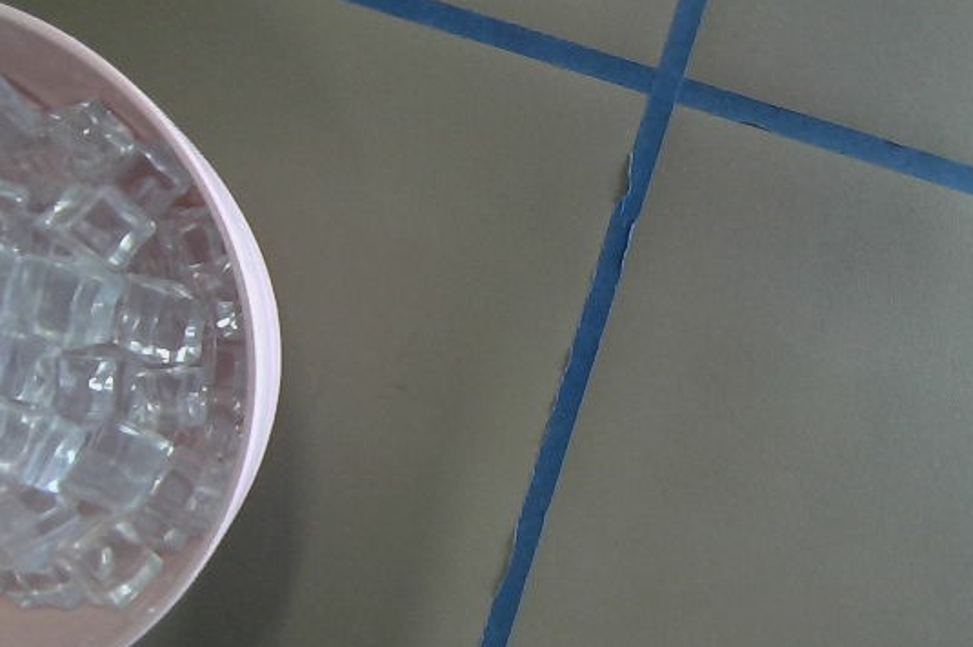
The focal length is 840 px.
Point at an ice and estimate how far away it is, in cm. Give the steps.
Position in the image: (159, 318)
Edge pixels: (154, 361), (169, 283)
Size in the image = sqrt((169 - 154)^2 + (361 - 283)^2) = 79 px
Real size ≈ 2.5 cm
Distance from the camera = focal length * real size / size in the image = 840 * 2.5 / 79 = 26.6 cm
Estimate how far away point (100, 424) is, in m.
0.26
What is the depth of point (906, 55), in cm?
31.6
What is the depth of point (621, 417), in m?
0.32
